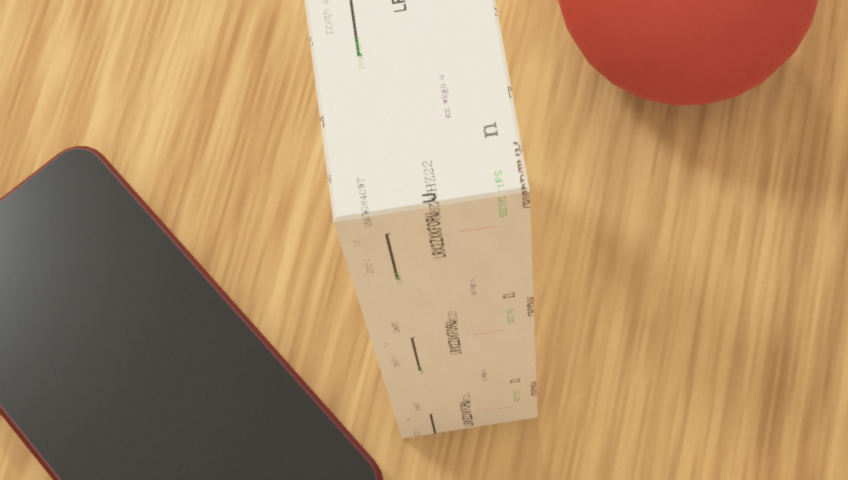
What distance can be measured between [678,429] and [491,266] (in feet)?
0.468

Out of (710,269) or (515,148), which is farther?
(710,269)

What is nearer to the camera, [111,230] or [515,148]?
[515,148]

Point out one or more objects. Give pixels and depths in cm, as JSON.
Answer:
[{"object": "box", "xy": [430, 203], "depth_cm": 35.5}]

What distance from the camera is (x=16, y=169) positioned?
55.9 cm

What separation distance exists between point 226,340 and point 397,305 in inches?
5.07

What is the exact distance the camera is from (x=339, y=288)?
53.5 cm

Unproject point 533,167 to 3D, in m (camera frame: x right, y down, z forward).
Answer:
(0.035, -0.023, 0.546)

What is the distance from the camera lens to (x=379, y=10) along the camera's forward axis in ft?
1.223

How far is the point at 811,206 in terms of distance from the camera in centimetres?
53.4

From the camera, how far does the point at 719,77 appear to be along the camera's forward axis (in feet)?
1.655

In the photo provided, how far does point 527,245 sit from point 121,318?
18.8 centimetres

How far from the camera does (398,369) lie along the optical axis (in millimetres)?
453

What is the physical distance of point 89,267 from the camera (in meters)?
0.535

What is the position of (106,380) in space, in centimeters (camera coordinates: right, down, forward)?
(-9.7, 4.3, 52.1)

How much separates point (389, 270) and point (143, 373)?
16.0cm

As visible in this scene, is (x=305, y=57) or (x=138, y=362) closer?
(x=138, y=362)

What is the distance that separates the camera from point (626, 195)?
21.27 inches
